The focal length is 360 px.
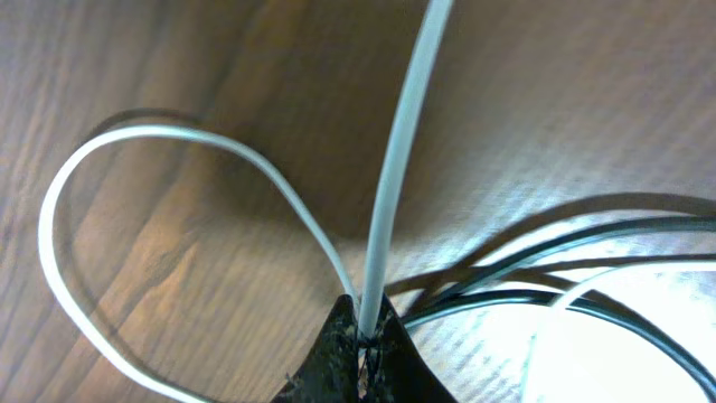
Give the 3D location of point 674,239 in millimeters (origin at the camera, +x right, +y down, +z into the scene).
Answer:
(96, 12, 109)

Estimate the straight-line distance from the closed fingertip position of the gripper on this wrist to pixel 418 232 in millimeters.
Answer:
45

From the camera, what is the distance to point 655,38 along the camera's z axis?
3.87 inches

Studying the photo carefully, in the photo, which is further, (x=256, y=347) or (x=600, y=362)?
(x=256, y=347)

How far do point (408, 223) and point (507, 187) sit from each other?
3.4 centimetres

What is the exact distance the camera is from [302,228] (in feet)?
0.45

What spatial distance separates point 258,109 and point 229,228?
48 mm

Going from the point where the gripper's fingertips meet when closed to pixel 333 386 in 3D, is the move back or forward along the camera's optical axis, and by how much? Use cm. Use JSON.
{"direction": "back", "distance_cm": 3.7}

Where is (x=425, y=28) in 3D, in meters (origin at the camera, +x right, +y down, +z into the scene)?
(0.022, -0.052, 0.111)

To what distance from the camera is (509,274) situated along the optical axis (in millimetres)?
122

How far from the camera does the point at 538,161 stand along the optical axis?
11.2 centimetres

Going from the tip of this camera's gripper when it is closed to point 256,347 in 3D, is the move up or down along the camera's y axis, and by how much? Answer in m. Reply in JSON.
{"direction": "down", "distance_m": 0.028}

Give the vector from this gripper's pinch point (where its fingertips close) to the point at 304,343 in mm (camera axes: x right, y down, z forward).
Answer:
(-20, 23, 52)

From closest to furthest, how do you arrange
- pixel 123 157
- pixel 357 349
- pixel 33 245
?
pixel 357 349, pixel 123 157, pixel 33 245

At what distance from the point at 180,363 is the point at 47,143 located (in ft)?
0.36

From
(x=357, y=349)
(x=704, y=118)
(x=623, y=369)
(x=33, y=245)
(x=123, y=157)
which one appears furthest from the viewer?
(x=33, y=245)

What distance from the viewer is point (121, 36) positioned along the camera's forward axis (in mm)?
133

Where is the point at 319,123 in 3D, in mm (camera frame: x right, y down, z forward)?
(-12, -26, 125)

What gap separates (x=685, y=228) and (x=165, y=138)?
178 mm

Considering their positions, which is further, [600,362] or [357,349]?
[600,362]

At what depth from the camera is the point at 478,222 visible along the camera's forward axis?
4.74 inches

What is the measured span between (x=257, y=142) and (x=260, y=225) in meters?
0.03

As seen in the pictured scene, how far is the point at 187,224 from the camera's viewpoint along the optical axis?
146 mm

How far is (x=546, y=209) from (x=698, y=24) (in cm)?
6.1

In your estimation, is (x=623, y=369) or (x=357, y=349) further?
(x=623, y=369)

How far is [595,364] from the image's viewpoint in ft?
0.40

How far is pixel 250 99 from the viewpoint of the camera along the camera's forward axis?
128mm
